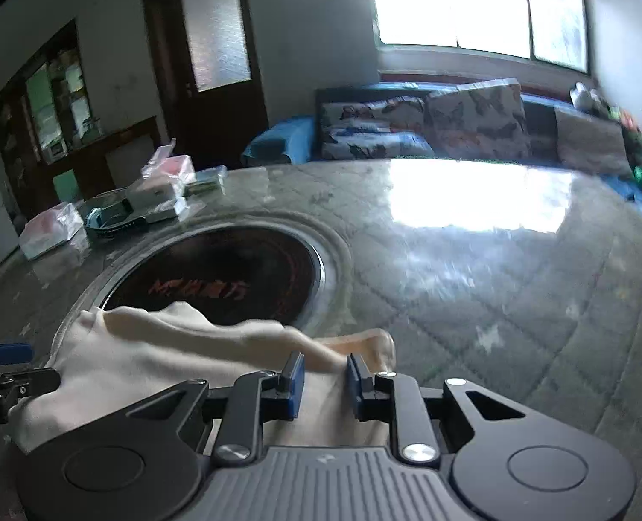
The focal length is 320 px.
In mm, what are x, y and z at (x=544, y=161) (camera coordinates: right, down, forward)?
(1329, -623, 1486)

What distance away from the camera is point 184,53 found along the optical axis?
2023 millimetres

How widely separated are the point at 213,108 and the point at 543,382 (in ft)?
8.79

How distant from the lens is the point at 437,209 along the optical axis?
0.35 m

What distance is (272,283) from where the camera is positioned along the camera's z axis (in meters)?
0.28

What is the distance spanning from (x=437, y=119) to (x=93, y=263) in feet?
5.99

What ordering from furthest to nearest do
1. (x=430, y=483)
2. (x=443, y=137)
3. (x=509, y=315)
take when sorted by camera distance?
(x=443, y=137)
(x=509, y=315)
(x=430, y=483)

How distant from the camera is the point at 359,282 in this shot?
25.8 cm

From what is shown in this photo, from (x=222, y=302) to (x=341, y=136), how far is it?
5.184 feet

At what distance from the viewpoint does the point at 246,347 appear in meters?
0.17

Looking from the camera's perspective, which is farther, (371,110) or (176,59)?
(176,59)

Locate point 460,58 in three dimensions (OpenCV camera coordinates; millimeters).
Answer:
(1120, -1684, 2022)

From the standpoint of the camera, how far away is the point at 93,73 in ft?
6.22

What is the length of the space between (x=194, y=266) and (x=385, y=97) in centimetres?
180.6

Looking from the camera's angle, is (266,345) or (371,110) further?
(371,110)

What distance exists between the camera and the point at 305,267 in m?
0.29

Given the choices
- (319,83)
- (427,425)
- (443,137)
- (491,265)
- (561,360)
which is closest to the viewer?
(427,425)

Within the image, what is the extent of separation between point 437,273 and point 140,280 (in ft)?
1.00

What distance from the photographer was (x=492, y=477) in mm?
41

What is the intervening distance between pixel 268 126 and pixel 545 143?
1894mm

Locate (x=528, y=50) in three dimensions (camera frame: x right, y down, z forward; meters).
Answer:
(1.812, -1.918, 1.891)

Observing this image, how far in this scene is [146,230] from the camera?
40.5cm

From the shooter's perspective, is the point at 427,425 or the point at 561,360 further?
the point at 561,360
